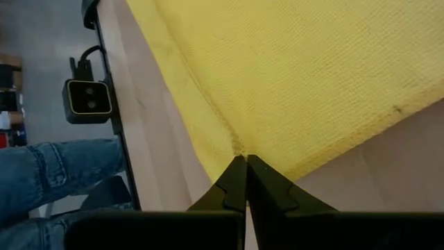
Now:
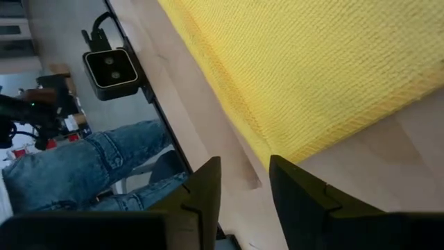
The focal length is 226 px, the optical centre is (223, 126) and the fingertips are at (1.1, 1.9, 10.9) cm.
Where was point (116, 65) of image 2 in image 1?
[95, 96]
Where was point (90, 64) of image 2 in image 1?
[71, 90]
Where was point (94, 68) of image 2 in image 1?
[73, 94]
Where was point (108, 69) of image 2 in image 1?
[86, 98]
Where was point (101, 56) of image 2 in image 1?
[83, 85]
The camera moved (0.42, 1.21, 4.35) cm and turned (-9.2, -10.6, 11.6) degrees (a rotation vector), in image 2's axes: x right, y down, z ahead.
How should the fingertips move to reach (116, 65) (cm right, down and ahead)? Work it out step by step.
Same point in image 1: (95, 96)
Lens distortion: small
With the camera's turn undone = (95, 96) rotated by (9.2, 10.6, -11.6) degrees = (136, 83)
Disparity in x = 136 − 116 = 20 px
Pixels from centre = 136 − 223 = -87 px
Depth = (focal length × move right − pixels from centre × move ahead) ÷ disparity = (226 × 0.42 − (-87) × 4.35) ÷ 20 = (94.92 − (-378.45)) ÷ 20 = 473.37 ÷ 20 = 23.7 cm
Right of the camera = (x − centre x) × depth ÷ focal length = (116 − 223) × 23.7 ÷ 226 = -11.2 cm
Down from the camera = (y − centre y) × depth ÷ focal length = (65 − 126) × 23.7 ÷ 226 = -6.4 cm
Offset = (right, down, depth) − fingertips = (-11.2, -6.4, 23.7) − (1.1, 1.9, 10.9) = (-12.3, -8.3, 12.8) cm
Between the fingers? no
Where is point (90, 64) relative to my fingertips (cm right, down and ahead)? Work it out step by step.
Same point in image 1: (71, 90)
Lens distortion: small
With the camera's turn undone = (71, 90) rotated by (9.2, 10.6, -11.6) degrees = (115, 83)
Disparity in x = 115 − 90 = 25 px
Pixels from centre = 115 − 223 = -108 px
Depth = (focal length × move right − pixels from centre × move ahead) ÷ disparity = (226 × 0.42 − (-108) × 4.35) ÷ 25 = (94.92 − (-469.8)) ÷ 25 = 564.72 ÷ 25 = 22.6 cm
Right of the camera = (x − centre x) × depth ÷ focal length = (90 − 223) × 22.6 ÷ 226 = -13.3 cm
Down from the camera = (y − centre y) × depth ÷ focal length = (64 − 126) × 22.6 ÷ 226 = -6.2 cm
Offset = (right, down, depth) − fingertips = (-13.3, -6.2, 22.6) − (1.1, 1.9, 10.9) = (-14.4, -8.1, 11.7) cm
Between the fingers? no
